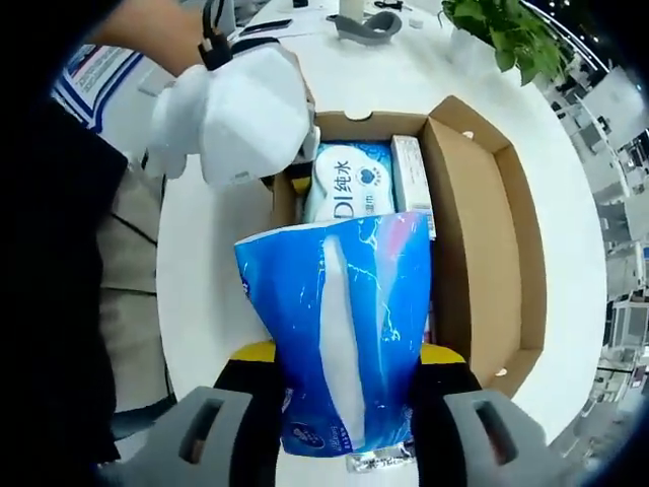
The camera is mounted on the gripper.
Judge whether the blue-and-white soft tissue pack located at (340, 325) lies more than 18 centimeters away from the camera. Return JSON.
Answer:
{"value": false}
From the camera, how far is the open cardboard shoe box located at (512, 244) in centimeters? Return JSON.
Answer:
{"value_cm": 21.6}
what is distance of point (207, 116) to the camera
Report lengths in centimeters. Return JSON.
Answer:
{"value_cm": 6.7}
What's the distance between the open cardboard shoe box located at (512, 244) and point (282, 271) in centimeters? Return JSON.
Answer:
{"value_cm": 28.2}
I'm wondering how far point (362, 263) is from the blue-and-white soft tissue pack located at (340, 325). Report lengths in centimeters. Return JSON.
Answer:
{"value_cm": 2.4}
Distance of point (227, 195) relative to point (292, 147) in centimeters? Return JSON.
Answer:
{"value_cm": 19.1}
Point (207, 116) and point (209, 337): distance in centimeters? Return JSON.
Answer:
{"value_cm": 25.4}
